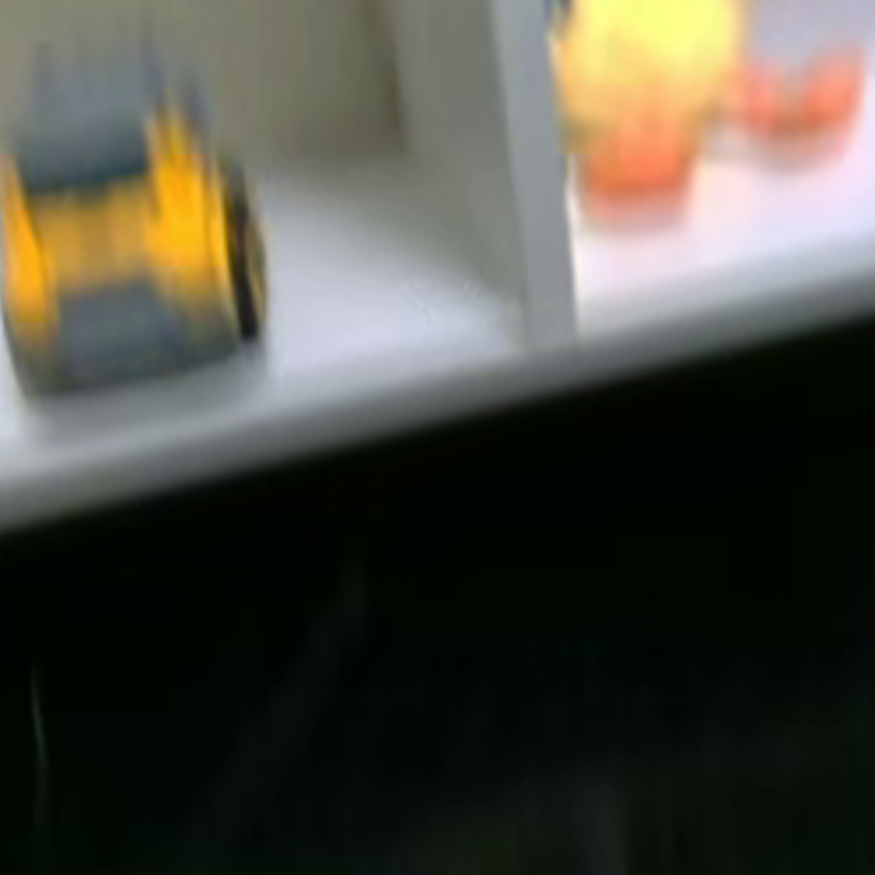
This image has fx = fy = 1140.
Prompt: How wide is the yellow toy truck near <127, 215>, for grasping purposes?
[1] 117 mm
[2] 33 mm
[3] 222 mm
[4] 62 mm
Response: [4]

